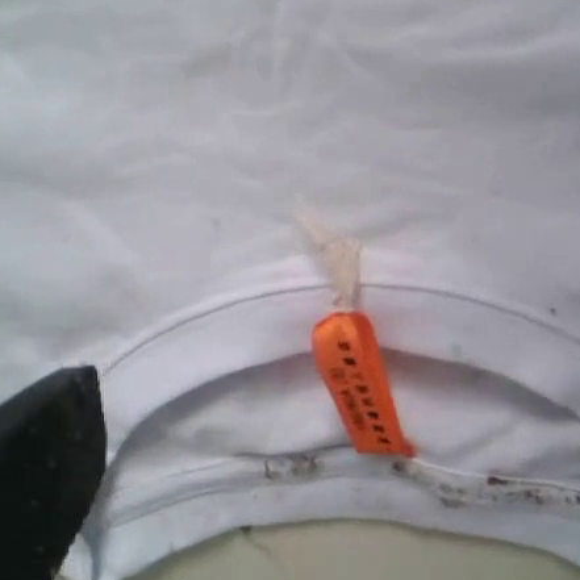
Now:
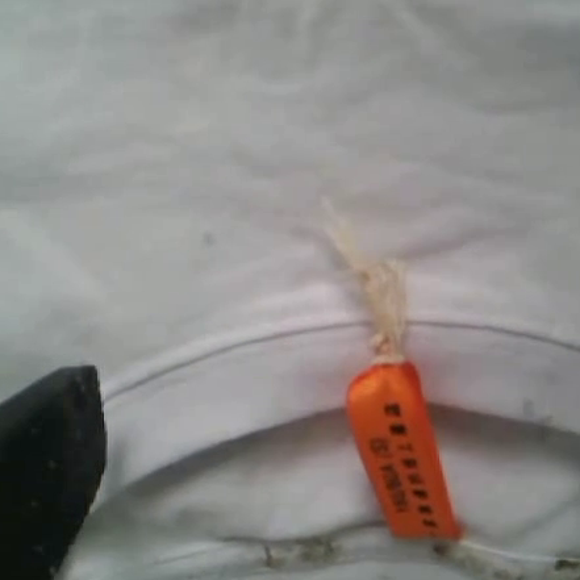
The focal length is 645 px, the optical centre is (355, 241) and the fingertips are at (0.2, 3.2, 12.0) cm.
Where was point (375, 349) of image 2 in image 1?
[334, 304]
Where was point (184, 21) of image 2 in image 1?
[191, 66]
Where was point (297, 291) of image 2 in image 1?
[281, 261]
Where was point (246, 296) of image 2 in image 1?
[243, 265]
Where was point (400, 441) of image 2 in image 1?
[353, 371]
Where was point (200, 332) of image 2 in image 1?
[210, 291]
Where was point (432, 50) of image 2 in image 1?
[370, 85]
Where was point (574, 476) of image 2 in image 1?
[499, 409]
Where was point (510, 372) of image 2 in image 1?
[441, 324]
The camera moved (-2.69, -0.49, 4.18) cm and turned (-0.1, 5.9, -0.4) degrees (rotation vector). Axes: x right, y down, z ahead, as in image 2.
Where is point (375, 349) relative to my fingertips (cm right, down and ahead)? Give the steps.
Same point in image 1: (334, 304)
Lens distortion: small
Without the rotation = (334, 304) rotated by (0.1, -5.9, 0.4) degrees = (267, 303)
Shift in x = 267 − 375 = -108 px
Pixels from centre = 267 − 355 = -88 px
Depth = (focal length × move right − pixels from centre × move ahead) / shift = (645 × (-2.69) − (-88) × 4.18) / (-108) = (-1735.05 − (-367.84)) / (-108) = -1367.21 / (-108) = 12.7 cm
Right of the camera = (x − centre x) × depth / focal length = (375 − 355) × 12.7 / 645 = 0.4 cm
Down from the camera = (y − centre y) × depth / focal length = (349 − 241) × 12.7 / 645 = 2.1 cm
From the fingertips = (right, down, depth) − fingertips = (0.4, 2.1, 12.7) − (0.2, 3.2, 12.0) = (0.2, -1.1, 0.7) cm
Between the fingers? maybe
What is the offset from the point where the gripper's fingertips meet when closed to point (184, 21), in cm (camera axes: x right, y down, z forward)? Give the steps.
Same point in image 1: (191, 66)
Lens distortion: small
Without the rotation = (191, 66) rotated by (0.1, -5.9, 0.4) degrees = (119, 58)
Shift in x = 119 − 184 = -65 px
Pixels from centre = 119 − 355 = -236 px
Depth = (focal length × move right − pixels from centre × move ahead) / shift = (645 × (-2.69) − (-236) × 4.18) / (-65) = (-1735.05 − (-986.48)) / (-65) = -748.57 / (-65) = 11.5 cm
Right of the camera = (x − centre x) × depth / focal length = (184 − 355) × 11.5 / 645 = -3.0 cm
Down from the camera = (y − centre y) × depth / focal length = (21 − 241) × 11.5 / 645 = -3.9 cm
From the fingertips = (right, down, depth) − fingertips = (-3.0, -3.9, 11.5) − (0.2, 3.2, 12.0) = (-3.2, -7.1, -0.5) cm
Between the fingers? no
